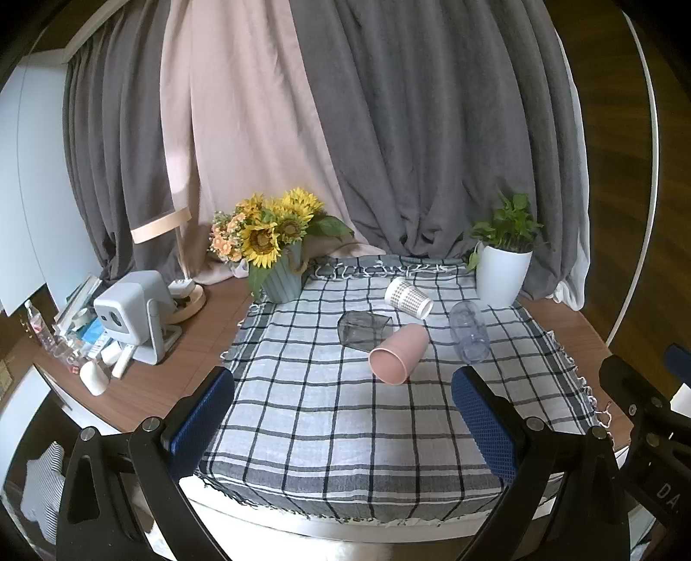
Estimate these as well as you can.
How far off is pixel (426, 407) from whoever took this picture?
Answer:
By my estimate, pixel (426, 407) is 261 millimeters from the camera.
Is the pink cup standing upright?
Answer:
No, it's lying on its side.
depth from camera for the white potted plant seen at (503, 270)
Answer:
The picture puts the white potted plant seen at (503, 270) at a depth of 367 millimeters.
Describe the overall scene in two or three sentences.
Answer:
A wooden surface in front of grey and pale pink curtains is partly covered by a black and white checked cloth, with several cup-like containers lying on it. Sunflowers and a leafy plant in a white pot stand towards the back, and a lamp and a white device are on the left. Black robot grippers with blue pads reach in from the bottom of the view.
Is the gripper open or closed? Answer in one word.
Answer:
Open
Camera-to-checked cloth seen at (328, 414) range?
Answer:
The camera sees the checked cloth seen at (328, 414) at a depth of 268 millimeters.
Tell me how far into the scene pixel (454, 165) sits, measured from the camera.
Answer:
From the lens, pixel (454, 165) is about 413 millimeters away.
